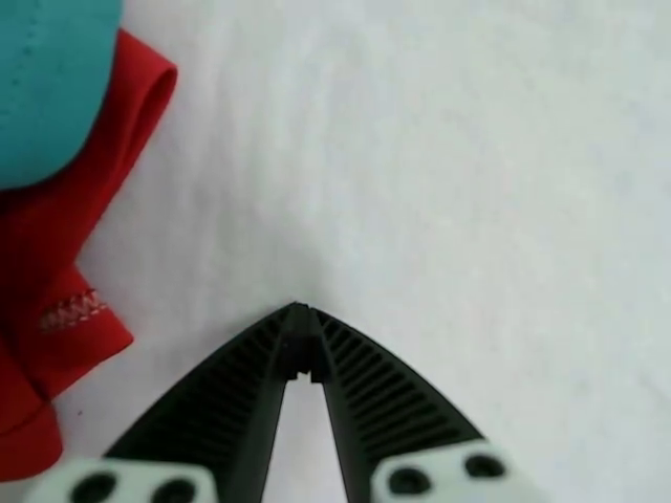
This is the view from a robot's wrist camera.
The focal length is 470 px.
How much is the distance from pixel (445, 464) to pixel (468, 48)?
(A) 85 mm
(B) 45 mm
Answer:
A
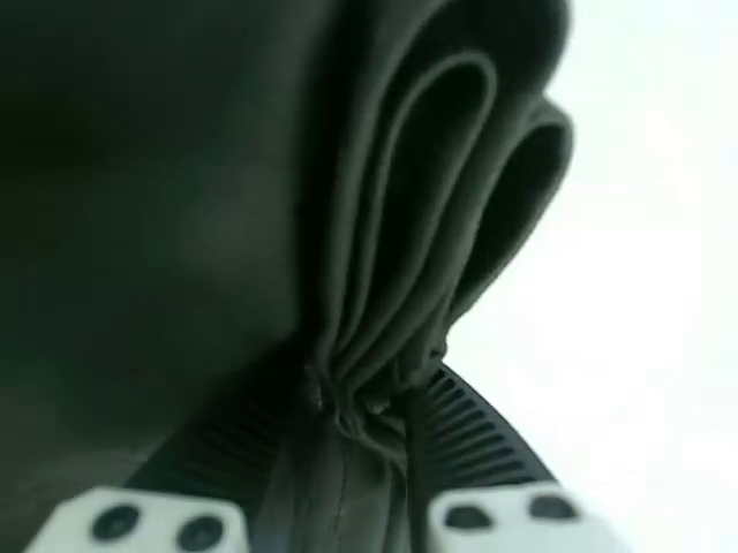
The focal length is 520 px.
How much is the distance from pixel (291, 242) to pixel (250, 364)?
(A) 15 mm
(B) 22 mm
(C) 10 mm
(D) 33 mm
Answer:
D
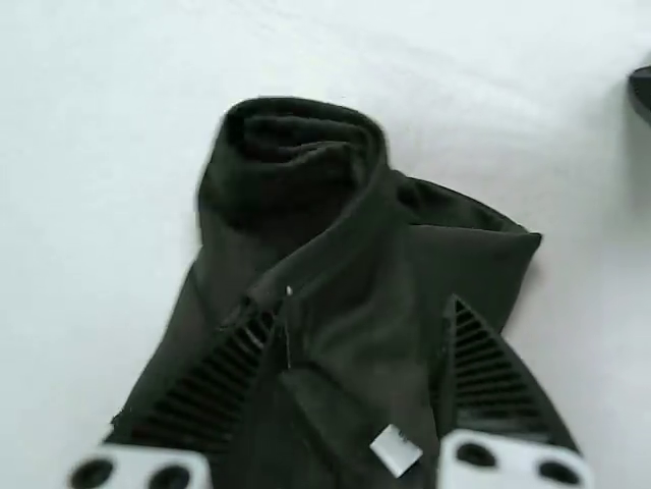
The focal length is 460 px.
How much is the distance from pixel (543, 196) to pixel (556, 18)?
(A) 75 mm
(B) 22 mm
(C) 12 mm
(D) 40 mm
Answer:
A
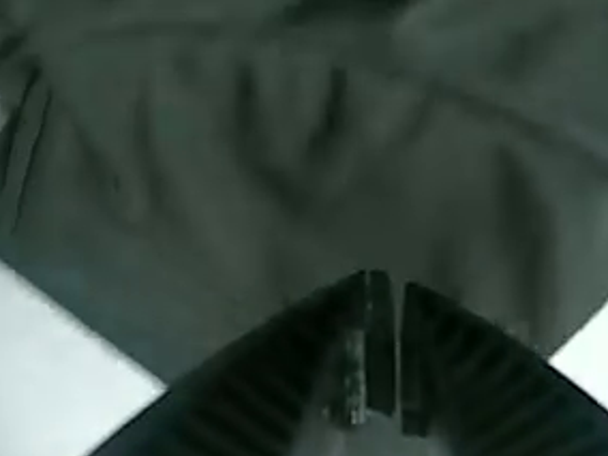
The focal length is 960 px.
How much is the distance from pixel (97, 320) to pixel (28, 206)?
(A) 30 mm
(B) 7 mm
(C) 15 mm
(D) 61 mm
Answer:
A
